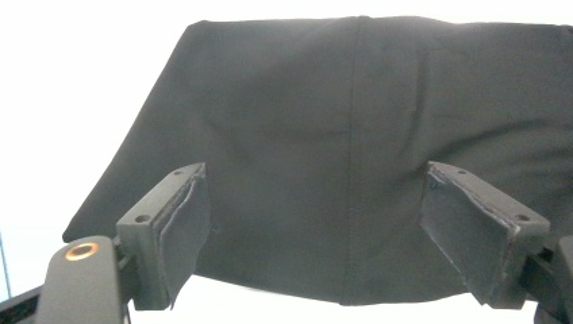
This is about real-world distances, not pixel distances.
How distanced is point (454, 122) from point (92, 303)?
0.267 m

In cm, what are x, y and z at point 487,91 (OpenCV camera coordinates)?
(17.6, -6.3, 25.6)

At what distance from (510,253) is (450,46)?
0.258 meters

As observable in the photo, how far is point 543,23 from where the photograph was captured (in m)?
0.279

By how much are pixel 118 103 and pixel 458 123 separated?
27.7 cm

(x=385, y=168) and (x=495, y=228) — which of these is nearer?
(x=495, y=228)

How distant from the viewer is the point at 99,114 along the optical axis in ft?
0.736

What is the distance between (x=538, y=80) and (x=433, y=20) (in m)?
0.107

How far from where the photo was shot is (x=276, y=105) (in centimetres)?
24.4

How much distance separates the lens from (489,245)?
0.074 meters

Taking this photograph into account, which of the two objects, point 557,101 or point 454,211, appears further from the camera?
point 557,101

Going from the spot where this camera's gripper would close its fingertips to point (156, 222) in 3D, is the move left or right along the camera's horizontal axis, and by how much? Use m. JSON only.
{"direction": "left", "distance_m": 0.041}

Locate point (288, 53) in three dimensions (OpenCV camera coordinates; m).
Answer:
(0.002, -0.094, 0.253)

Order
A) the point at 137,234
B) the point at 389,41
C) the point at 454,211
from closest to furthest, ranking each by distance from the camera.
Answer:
1. the point at 137,234
2. the point at 454,211
3. the point at 389,41

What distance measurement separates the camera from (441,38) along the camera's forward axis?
27.1 cm

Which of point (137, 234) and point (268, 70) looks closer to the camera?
point (137, 234)

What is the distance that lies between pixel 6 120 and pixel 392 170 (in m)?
0.281

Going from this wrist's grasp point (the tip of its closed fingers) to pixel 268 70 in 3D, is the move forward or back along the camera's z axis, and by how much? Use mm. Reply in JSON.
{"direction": "forward", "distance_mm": 134}

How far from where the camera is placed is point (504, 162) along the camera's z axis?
9.31 inches

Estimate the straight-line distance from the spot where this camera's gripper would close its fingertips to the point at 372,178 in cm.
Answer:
13.0

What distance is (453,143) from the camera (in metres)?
0.240

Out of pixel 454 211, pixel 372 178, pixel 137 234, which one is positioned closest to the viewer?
pixel 137 234

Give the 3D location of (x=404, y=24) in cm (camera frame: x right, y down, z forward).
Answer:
(11.0, -12.8, 27.1)

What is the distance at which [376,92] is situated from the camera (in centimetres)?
24.7

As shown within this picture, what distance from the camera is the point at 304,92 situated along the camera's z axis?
0.247m

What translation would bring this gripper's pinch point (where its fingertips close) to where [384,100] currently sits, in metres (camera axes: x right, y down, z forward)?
(0.072, -0.059, 0.132)

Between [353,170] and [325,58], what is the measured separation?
10.2cm
